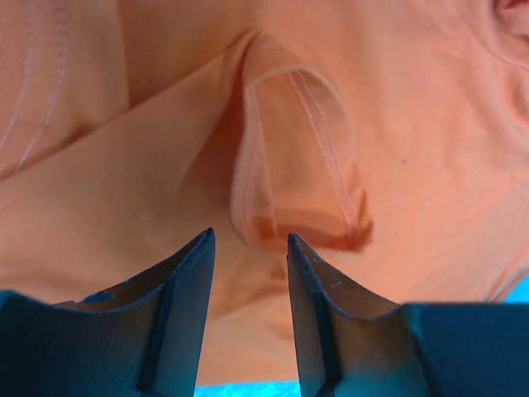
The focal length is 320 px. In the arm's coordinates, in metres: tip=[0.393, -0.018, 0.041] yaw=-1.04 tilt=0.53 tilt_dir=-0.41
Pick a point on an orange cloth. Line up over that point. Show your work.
Orange cloth: at (360, 126)
Spot straight below the gripper: (236, 217)
Gap right in the image: about 0.076 m
Gap up in the image: about 0.034 m
Image right, in the arm's axes = (cos(yaw), sin(yaw)) = (cos(-1.04), sin(-1.04)) = (0.506, -0.862)
Image up, in the arm's axes = (-sin(yaw), cos(yaw)) = (0.862, 0.506)
Move = gap right * image right + gap up * image up = 0.076 * (0.506, -0.862) + 0.034 * (0.862, 0.506) = (0.068, -0.048) m
New position = tip + move = (0.393, -0.018) + (0.068, -0.048) = (0.461, -0.066) m
Distance to move = sqrt(0.068^2 + (-0.048)^2) = 0.083 m
Already lined up (within 0.02 m)? 0.083 >= 0.02, so no
